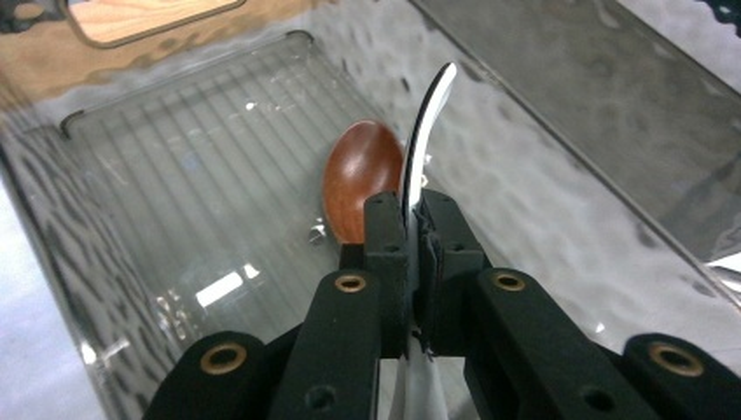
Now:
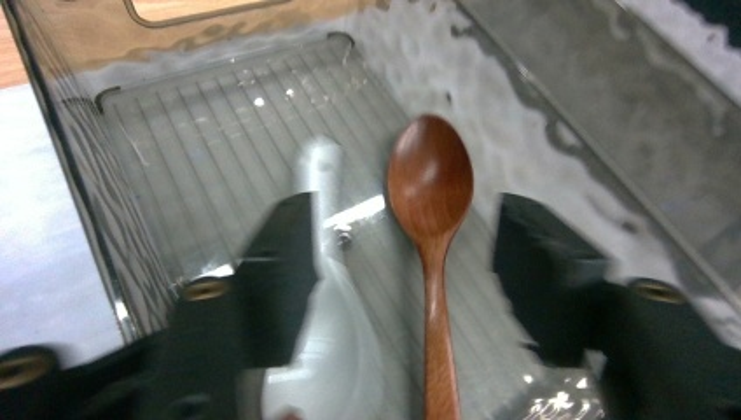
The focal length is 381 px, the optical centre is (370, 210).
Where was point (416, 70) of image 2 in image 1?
[373, 60]
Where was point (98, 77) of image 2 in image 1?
[61, 104]
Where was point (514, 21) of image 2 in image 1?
out of view
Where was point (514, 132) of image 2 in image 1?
[469, 111]
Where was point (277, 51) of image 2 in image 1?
[236, 57]
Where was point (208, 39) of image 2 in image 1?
[165, 53]
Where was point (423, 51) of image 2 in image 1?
[376, 40]
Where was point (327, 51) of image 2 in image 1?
[287, 51]
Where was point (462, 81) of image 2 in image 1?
[415, 66]
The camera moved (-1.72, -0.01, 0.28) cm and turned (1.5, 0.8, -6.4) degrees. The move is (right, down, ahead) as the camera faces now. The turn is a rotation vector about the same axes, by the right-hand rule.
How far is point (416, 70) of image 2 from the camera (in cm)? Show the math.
In image 1: (373, 60)
Lens distortion: small
With the camera's turn undone = (373, 60) rotated by (-1.5, -0.8, 6.4) degrees = (384, 72)
Shift in x = 384 - 416 = -32 px
Pixels from centre = 384 - 370 = 14 px
Depth = (focal length * move right - pixels from centre * move ahead) / shift = (381 * (-1.72) - 14 * 0.28) / (-32) = (-655.32 - 3.92) / (-32) = -659.24 / (-32) = 20.6 cm
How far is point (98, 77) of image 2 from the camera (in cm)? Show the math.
In image 1: (61, 104)
Lens distortion: small
With the camera's turn undone = (61, 104) rotated by (-1.5, -0.8, 6.4) degrees = (68, 79)
Shift in x = 68 - 98 = -30 px
Pixels from centre = 68 - 370 = -302 px
Depth = (focal length * move right - pixels from centre * move ahead) / shift = (381 * (-1.72) - (-302) * 0.28) / (-30) = (-655.32 - (-84.56)) / (-30) = -570.76 / (-30) = 19.0 cm
